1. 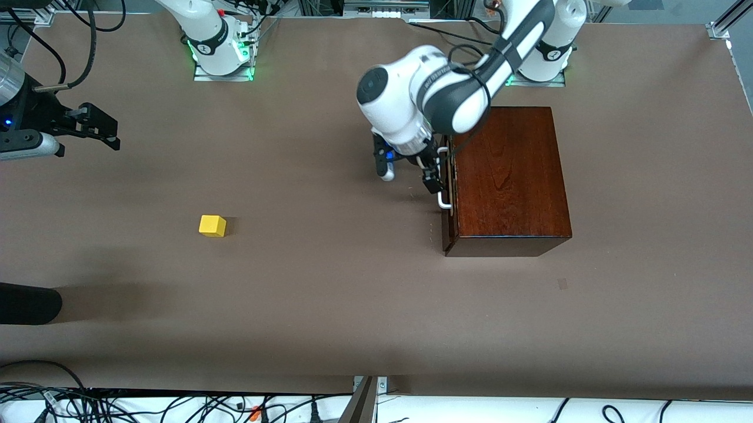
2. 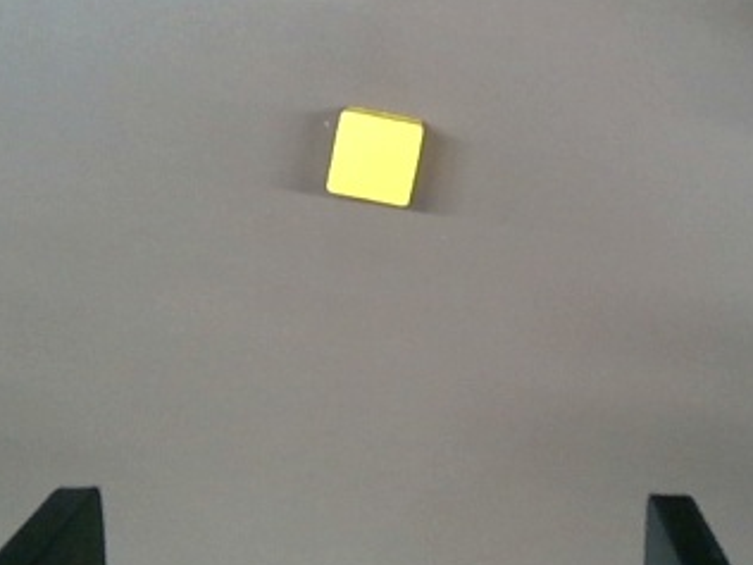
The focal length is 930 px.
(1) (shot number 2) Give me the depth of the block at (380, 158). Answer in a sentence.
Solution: The photo places the block at (380, 158) at a depth of 553 mm.
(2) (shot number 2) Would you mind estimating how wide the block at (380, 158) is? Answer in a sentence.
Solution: For the block at (380, 158), the width is 54 mm.
